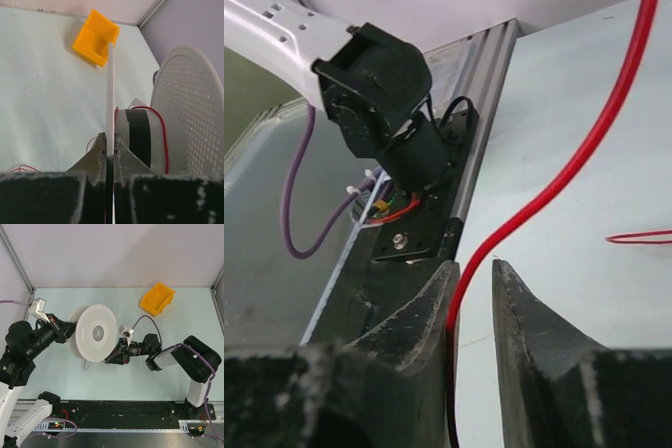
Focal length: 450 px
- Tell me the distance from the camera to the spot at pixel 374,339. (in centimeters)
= 8.2
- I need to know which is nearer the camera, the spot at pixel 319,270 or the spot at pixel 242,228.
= spot at pixel 319,270
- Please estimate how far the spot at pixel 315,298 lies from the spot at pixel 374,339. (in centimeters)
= 36.4
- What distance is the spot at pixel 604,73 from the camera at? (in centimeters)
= 43.0
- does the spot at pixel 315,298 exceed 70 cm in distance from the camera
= no
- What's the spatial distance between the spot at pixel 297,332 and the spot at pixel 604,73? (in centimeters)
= 38.1
